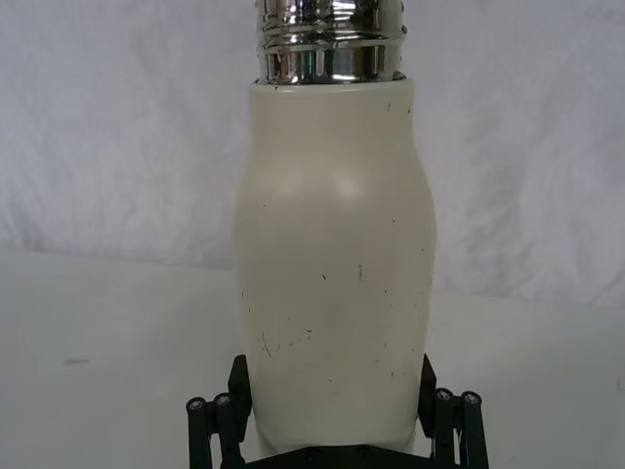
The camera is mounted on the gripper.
Which is the closer of the two, the surface at (141, 328) or the surface at (356, 317)? Reply in plain English.
Answer: The surface at (356, 317) is closer to the camera.
If you measured from the camera, would the thermos at pixel (337, 265) or the surface at (19, 416) be closer? Reply in plain English.
Answer: It's the thermos at pixel (337, 265).
Next, the distance between the thermos at pixel (337, 265) and the surface at (90, 447). Reply in plain English.
Answer: approx 22.6 centimetres
How far apart are the surface at (246, 85) and the surface at (104, 206) in real space, point to point? Reply in plain English.
Answer: Straight line: 27.3 centimetres.
